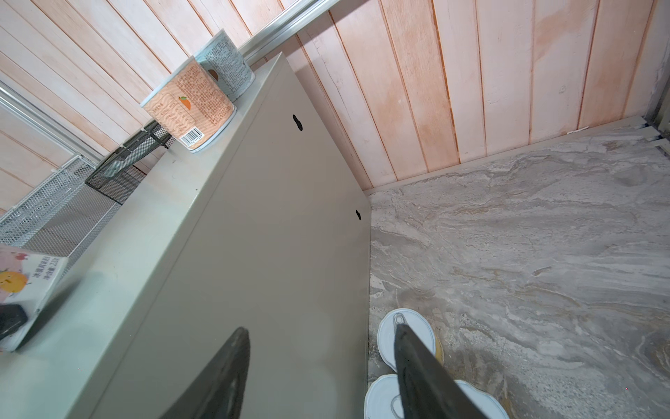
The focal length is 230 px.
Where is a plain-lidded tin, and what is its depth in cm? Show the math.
Pixel: (187, 103)
Endpoints: (166, 130), (216, 84)
Span in the image = sqrt((216 - 166)**2 + (130 - 84)**2) = 68 px
Real span ~ 6.9 cm
Distance from the camera = focal length * real span / span in the image = 230 * 6.9 / 68 = 23.3 cm
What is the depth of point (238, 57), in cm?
30.9
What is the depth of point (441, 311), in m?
0.359
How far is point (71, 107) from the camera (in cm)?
60.8
